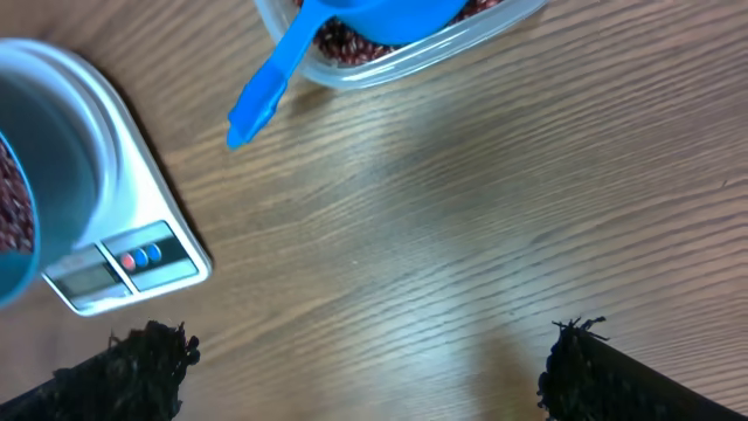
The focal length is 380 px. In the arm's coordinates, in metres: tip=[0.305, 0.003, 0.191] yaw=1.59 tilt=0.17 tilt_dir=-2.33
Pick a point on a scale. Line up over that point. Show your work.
Scale: at (138, 257)
Going straight down, the gripper lands at: (404, 174)
Gap right in the image ≈ -0.220 m
Gap up in the image ≈ -0.076 m
Image right, in the arm's axes = (cos(yaw), sin(yaw)) = (cos(1.59), sin(1.59)) = (-0.019, 1.000)
Image up, in the arm's axes = (-sin(yaw), cos(yaw)) = (-1.000, -0.019)
Move = gap right × image right + gap up × image up = -0.220 × (-0.019, 1.000) + (-0.076) × (-1.000, -0.019) = (0.080, -0.219) m
Goal = tip + move = (0.305, 0.003) + (0.080, -0.219) = (0.385, -0.216) m
Distance to move = √(0.080² + (-0.219)²) = 0.233 m
Lined up before the move (within 0.02 m)? 0.233 ≥ 0.02, so no
